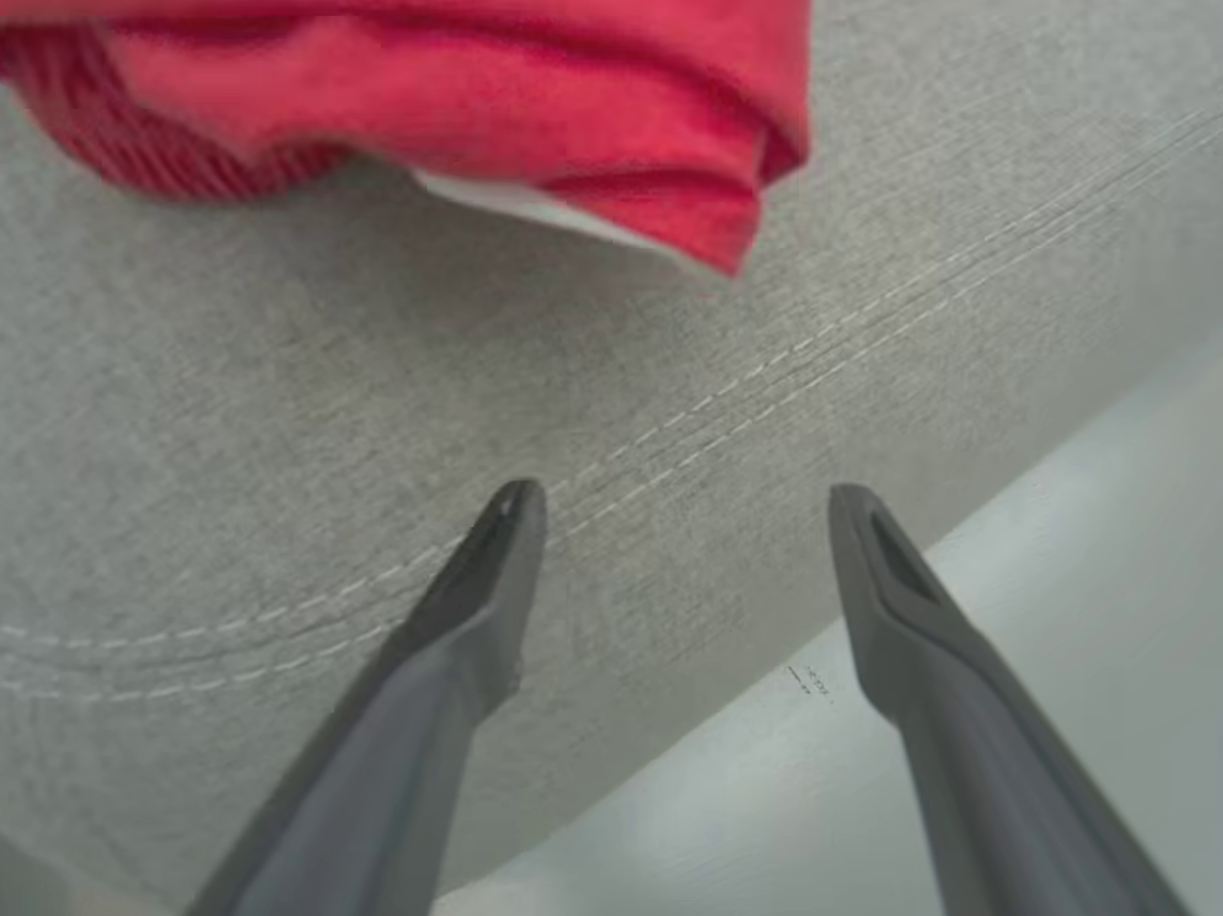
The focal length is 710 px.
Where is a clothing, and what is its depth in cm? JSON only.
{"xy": [382, 54], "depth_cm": 7.6}
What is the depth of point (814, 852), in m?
0.375
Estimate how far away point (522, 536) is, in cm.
9.8
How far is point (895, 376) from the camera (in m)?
0.165
